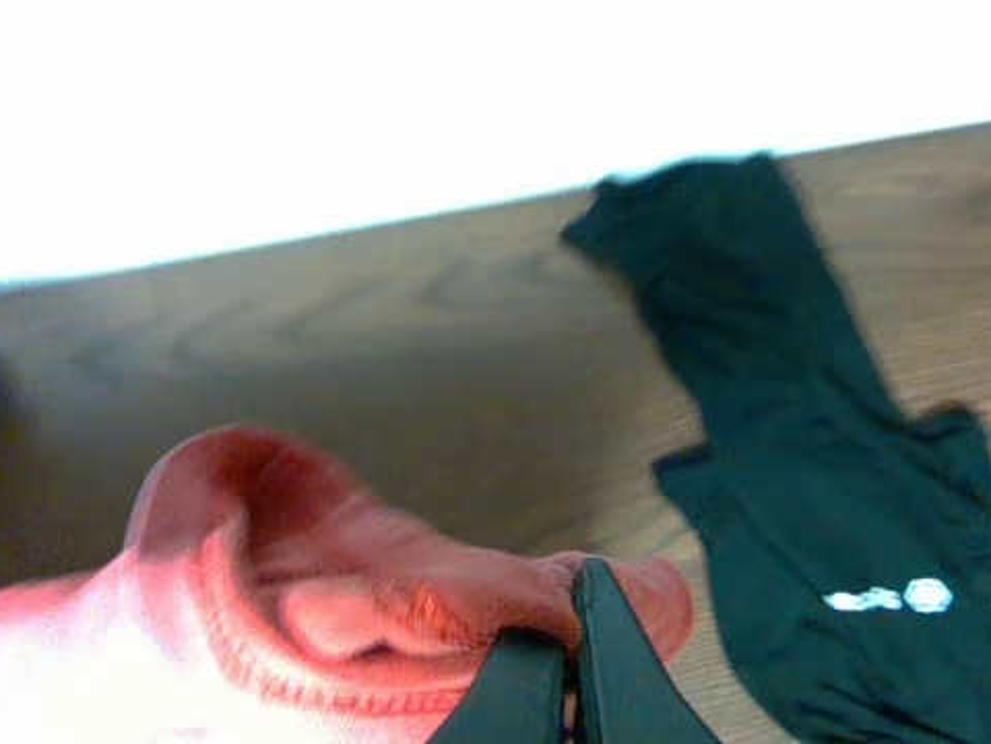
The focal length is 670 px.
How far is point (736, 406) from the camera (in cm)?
52.8
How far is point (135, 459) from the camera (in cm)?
58.4
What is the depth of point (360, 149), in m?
0.550
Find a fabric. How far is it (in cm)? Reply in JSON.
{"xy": [892, 637], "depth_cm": 45.2}
